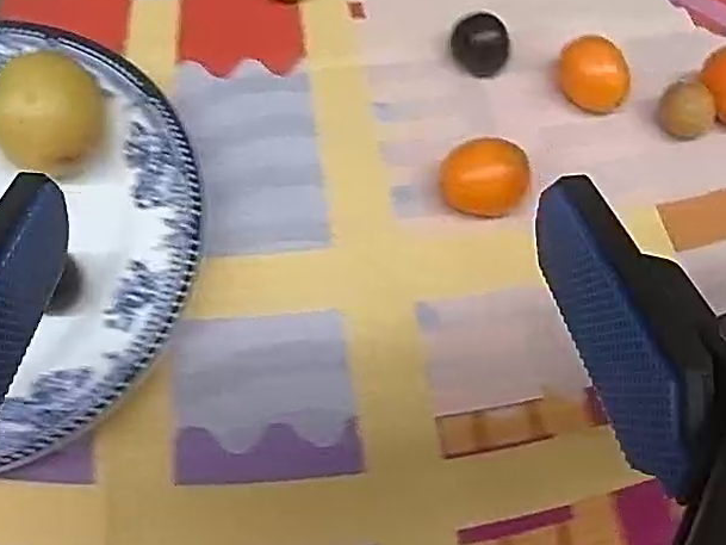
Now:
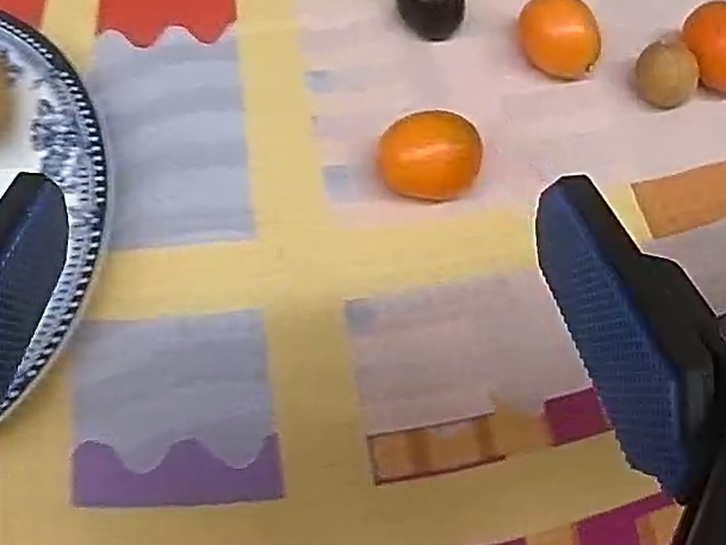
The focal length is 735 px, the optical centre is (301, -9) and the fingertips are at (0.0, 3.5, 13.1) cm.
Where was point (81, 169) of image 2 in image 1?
[176, 185]
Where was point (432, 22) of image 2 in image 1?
[481, 60]
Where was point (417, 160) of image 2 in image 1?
[476, 180]
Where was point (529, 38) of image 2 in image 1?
[567, 77]
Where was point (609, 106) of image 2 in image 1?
[637, 137]
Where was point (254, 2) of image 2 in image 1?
[321, 40]
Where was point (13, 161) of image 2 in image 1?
[103, 177]
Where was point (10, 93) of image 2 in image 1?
[102, 115]
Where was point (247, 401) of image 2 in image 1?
[330, 389]
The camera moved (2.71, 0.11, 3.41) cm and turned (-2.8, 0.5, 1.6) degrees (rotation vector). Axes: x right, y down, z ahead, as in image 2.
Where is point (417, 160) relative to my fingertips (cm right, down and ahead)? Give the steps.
In image 1: (476, 180)
Lens distortion: too large to triangulate
Estimated depth: about 23.2 cm
Right of the camera: about 3.8 cm
Down from the camera: about 5.5 cm
From the fingertips = (right, down, depth) - fingertips = (3.8, 5.5, 23.2) - (0.0, 3.5, 13.1) = (3.8, 2.0, 10.1) cm
Would closing now pinch that exact spot? no
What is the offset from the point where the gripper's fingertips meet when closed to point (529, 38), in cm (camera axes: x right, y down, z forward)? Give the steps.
In image 1: (567, 77)
Lens distortion: too large to triangulate
Estimated depth: about 28.2 cm
Right of the camera: about 9.1 cm
Down from the camera: about 1.9 cm
From the fingertips = (right, down, depth) - fingertips = (9.1, 1.9, 28.2) - (0.0, 3.5, 13.1) = (9.1, -1.6, 15.1) cm
Would closing now pinch that exact spot? no
